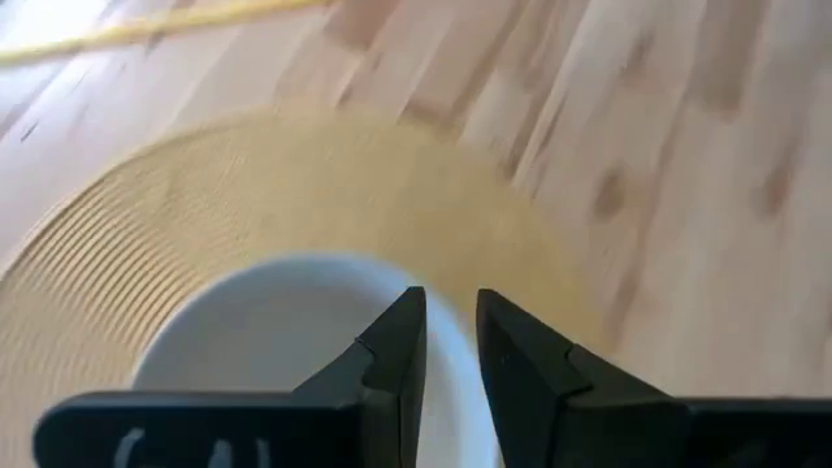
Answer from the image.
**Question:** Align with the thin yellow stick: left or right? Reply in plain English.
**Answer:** left

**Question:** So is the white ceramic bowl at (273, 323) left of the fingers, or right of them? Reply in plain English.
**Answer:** My answer: left.

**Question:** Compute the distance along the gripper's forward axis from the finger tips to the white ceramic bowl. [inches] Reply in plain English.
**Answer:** 3.9 inches in the pointing direction.

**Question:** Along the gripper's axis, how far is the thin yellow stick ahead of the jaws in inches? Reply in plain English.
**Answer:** Close to 10.7 inches.

